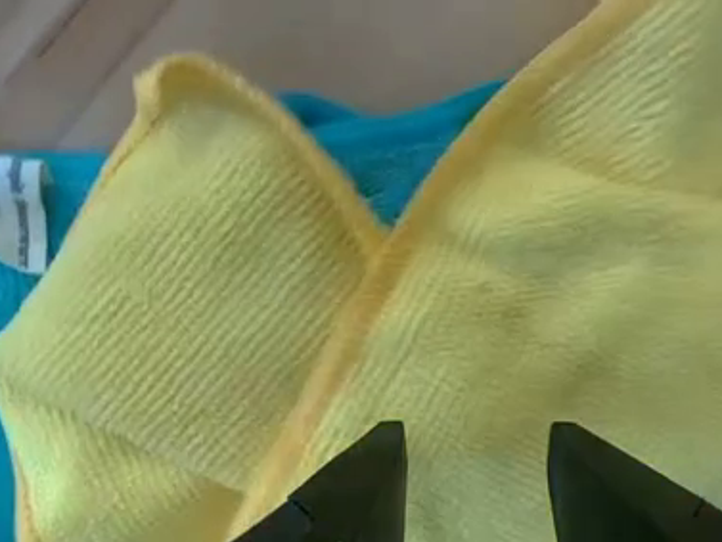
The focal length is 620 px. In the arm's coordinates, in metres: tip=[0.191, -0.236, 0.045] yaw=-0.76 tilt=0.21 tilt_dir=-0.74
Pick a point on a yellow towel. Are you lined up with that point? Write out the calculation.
Yellow towel: at (443, 284)
Going straight down, the gripper lands at: (466, 423)
Error right in the image ≈ -0.004 m
Error up in the image ≈ 0.027 m
Image right, in the arm's axes = (cos(yaw), sin(yaw)) = (cos(-0.76), sin(-0.76)) = (0.725, -0.689)
Image up, in the arm's axes = (-sin(yaw), cos(yaw)) = (0.689, 0.725)
Move = error right × image right + error up × image up = -0.004 × (0.725, -0.689) + 0.027 × (0.689, 0.725) = (0.016, 0.022) m
New position = tip + move = (0.191, -0.236) + (0.016, 0.022) = (0.207, -0.214) m
Distance to move = √(0.016² + 0.022²) = 0.027 m
Lined up (within 0.02 m)? 0.027 ≥ 0.02, so no
